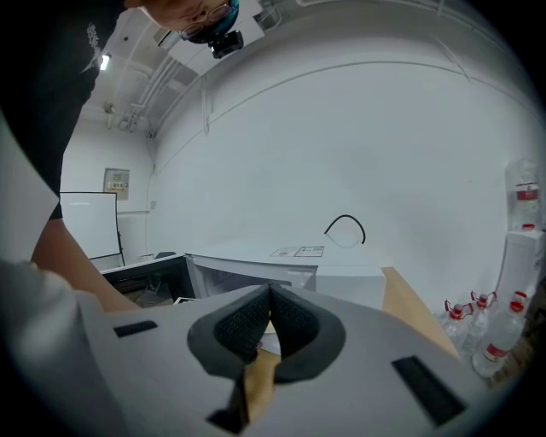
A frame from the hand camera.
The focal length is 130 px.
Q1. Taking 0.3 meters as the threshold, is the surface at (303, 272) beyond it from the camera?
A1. no

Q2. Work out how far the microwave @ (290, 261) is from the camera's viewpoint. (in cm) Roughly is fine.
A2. 18 centimeters

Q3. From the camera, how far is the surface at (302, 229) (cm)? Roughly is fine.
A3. 68 centimeters

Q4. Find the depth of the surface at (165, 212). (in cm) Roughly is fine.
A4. 140 centimeters

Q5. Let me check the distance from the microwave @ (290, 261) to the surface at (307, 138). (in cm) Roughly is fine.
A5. 71 centimeters

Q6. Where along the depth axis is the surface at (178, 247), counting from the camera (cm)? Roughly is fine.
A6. 127 centimeters

